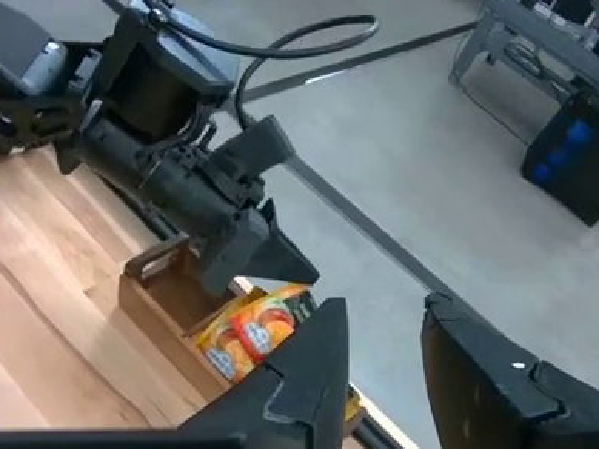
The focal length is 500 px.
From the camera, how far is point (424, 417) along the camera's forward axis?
1.434 metres

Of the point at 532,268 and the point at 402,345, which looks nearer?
the point at 402,345

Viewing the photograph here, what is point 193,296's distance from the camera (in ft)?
1.686

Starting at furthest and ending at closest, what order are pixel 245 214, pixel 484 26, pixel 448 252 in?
pixel 484 26 > pixel 448 252 > pixel 245 214

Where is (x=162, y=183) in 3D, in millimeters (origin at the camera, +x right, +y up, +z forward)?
(-95, 29, 365)

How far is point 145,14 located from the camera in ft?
1.031

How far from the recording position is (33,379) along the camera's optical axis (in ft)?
1.425

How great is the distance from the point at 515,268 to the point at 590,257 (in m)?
0.503

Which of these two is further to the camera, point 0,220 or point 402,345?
point 402,345

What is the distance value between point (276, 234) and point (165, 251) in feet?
0.451

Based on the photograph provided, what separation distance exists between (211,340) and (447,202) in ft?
6.192

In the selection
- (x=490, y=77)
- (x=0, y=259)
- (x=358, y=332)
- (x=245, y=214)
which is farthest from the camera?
(x=490, y=77)

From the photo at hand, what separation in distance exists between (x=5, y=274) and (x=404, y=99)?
7.893 ft

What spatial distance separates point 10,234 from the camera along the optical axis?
1.695ft

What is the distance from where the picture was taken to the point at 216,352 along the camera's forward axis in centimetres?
44.1

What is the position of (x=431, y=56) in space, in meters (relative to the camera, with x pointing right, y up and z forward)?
(0.832, 1.055, 3.093)

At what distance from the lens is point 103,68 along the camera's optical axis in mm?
330

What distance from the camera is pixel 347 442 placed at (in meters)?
0.469

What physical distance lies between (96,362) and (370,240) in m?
1.487

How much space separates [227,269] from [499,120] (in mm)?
2803

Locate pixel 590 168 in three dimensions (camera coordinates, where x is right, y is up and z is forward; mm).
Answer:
(1384, 269, 2260)

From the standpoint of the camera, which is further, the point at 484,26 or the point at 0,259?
the point at 484,26

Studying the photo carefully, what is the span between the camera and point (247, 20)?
2.668m
